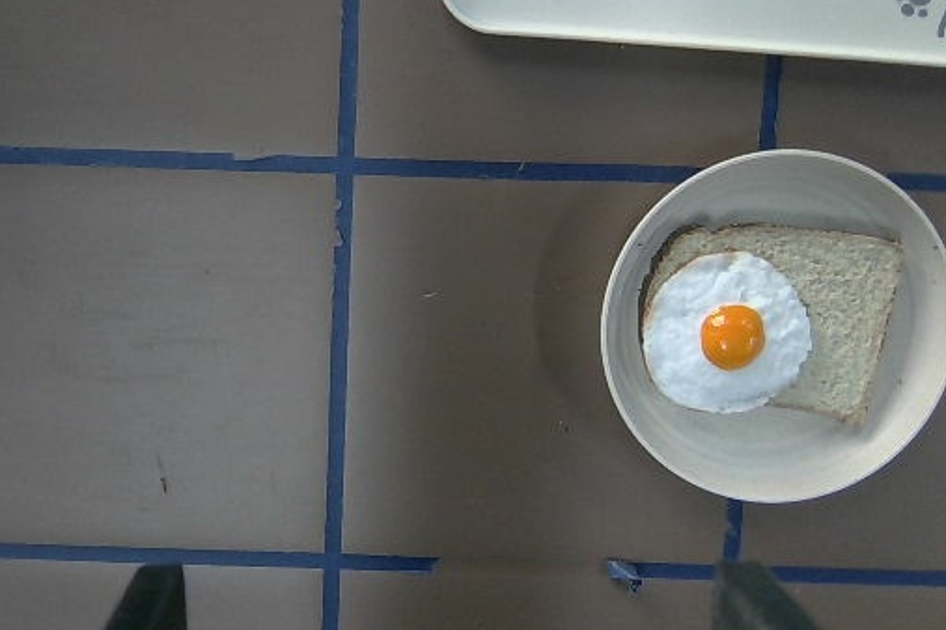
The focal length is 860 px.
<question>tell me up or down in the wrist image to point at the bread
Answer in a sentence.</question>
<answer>In this camera frame, the fingers aim at the bread once they move up.</answer>
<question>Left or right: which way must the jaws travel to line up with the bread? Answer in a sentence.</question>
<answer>The side of the gripper that the bread is on is the right.</answer>
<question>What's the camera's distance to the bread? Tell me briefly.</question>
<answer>The camera depth at the bread is 48.3 cm.</answer>
